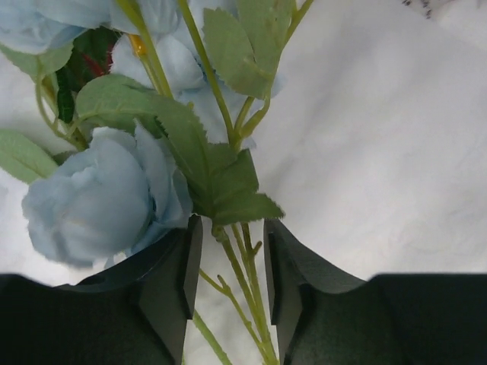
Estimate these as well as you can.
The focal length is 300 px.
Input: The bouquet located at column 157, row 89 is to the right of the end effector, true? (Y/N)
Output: N
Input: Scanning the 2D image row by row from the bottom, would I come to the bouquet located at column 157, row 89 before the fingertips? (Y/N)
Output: N
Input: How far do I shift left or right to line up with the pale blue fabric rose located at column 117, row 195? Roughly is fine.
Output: left: 4cm
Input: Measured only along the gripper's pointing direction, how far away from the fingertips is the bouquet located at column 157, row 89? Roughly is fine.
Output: around 2cm
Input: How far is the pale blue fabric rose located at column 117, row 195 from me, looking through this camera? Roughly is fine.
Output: around 10cm
